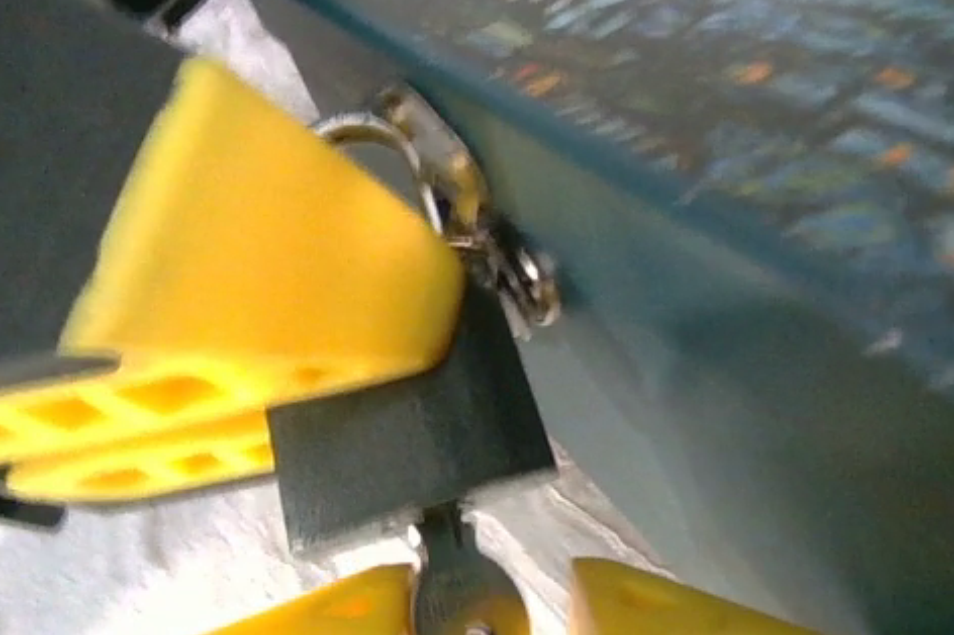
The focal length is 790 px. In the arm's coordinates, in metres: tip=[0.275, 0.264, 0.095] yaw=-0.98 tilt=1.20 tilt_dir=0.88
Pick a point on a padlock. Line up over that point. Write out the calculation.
Padlock: at (409, 441)
Going straight down, the gripper lands at: (501, 602)
Gap right in the picture ≈ 0.003 m
Gap up in the picture ≈ 0.013 m
Picture right, in the arm's axes = (cos(yaw), sin(yaw)) = (cos(-0.98), sin(-0.98)) = (0.557, -0.830)
Picture up, in the arm's axes = (-sin(yaw), cos(yaw)) = (0.830, 0.557)
Move = gap right · picture right + gap up · picture up = 0.003 · (0.557, -0.830) + 0.013 · (0.830, 0.557) = (0.012, 0.005) m
Goal = tip + move = (0.275, 0.264) + (0.012, 0.005) = (0.287, 0.269) m
Distance to move = √(0.012² + 0.005²) = 0.013 m
Lined up already (within 0.02 m)? 0.013 < 0.02, so yes
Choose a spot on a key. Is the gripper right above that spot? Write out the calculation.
Key: at (461, 603)
Going straight down, the gripper lands at: (501, 602)
Gap right in the picture ≈ 0.002 m
Gap up in the picture ≈ -0.003 m
Picture right, in the arm's axes = (cos(yaw), sin(yaw)) = (cos(-0.98), sin(-0.98)) = (0.557, -0.830)
Picture up, in the arm's axes = (-sin(yaw), cos(yaw)) = (0.830, 0.557)
Move = gap right · picture right + gap up · picture up = 0.002 · (0.557, -0.830) + (-0.003) · (0.830, 0.557) = (-0.001, -0.003) m
Goal = tip + move = (0.275, 0.264) + (-0.001, -0.003) = (0.274, 0.261) m
Distance to move = √((-0.001)² + (-0.003)²) = 0.003 m
Lined up (within 0.02 m)? 0.003 < 0.02, so yes
